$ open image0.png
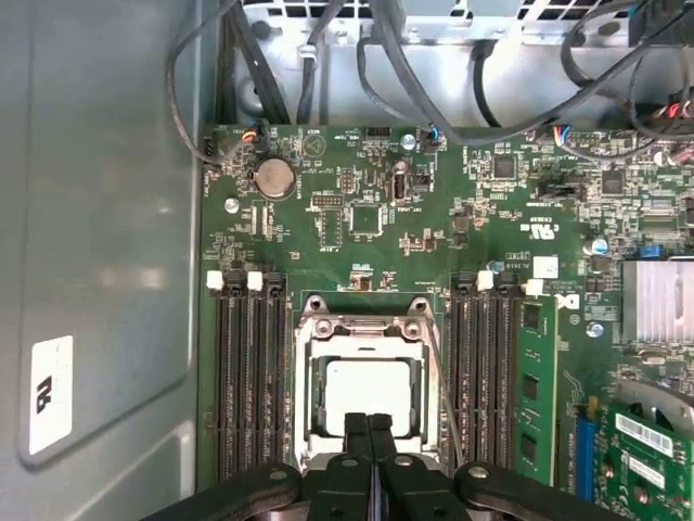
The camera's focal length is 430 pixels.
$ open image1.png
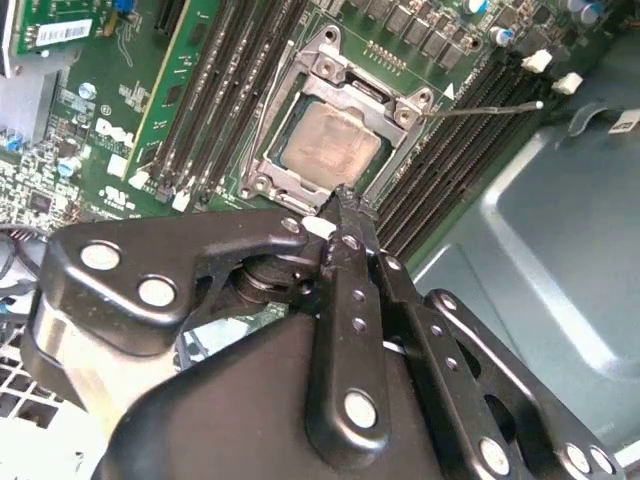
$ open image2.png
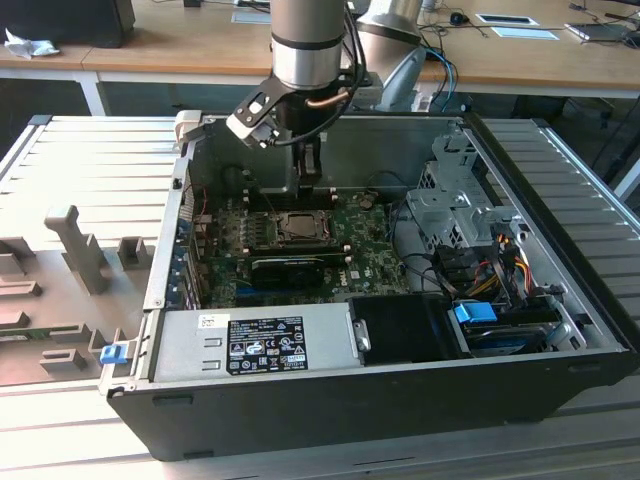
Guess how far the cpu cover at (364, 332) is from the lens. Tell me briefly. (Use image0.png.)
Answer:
Estimated at 8.8 in.
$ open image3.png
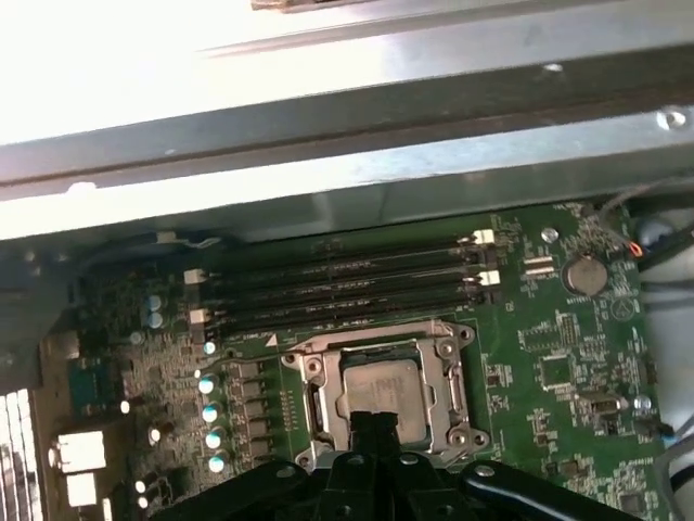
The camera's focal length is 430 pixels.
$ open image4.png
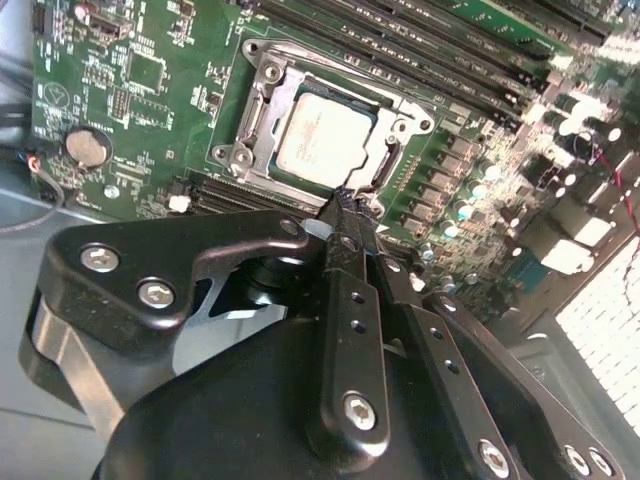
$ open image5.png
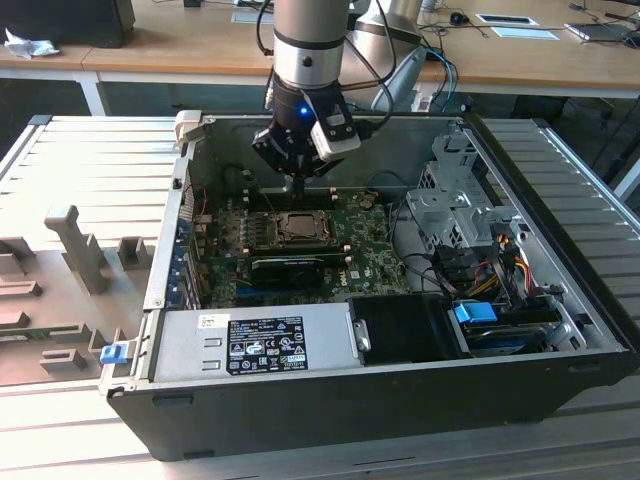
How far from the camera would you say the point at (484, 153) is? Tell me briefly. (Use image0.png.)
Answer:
Somewhere near 9.1 in.
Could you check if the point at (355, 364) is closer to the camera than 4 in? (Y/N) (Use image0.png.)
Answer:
N
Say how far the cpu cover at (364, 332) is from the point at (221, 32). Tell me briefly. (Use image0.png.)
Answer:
Approximately 7.4 in.
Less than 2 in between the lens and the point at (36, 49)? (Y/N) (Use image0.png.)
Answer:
N
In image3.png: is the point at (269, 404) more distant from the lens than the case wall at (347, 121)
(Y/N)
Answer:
Y
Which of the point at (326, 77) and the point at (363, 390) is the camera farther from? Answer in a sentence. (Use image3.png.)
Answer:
The point at (326, 77) is deeper.
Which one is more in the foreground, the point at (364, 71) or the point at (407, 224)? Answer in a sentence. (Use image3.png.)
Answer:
The point at (407, 224) is closest.
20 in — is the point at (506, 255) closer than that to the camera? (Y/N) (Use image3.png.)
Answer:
Y
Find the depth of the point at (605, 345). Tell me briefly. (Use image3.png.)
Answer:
About 8.9 in from the camera.
